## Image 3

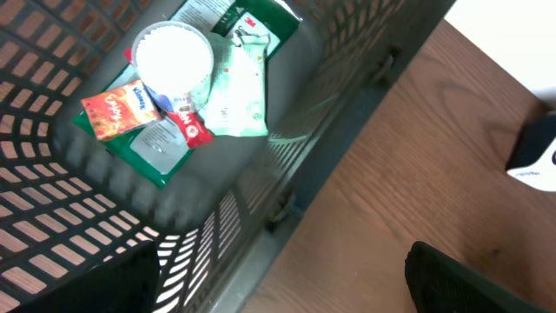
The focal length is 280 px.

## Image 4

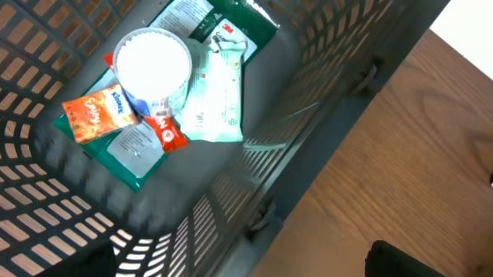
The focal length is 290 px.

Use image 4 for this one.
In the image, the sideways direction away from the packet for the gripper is right.
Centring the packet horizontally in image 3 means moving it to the right.
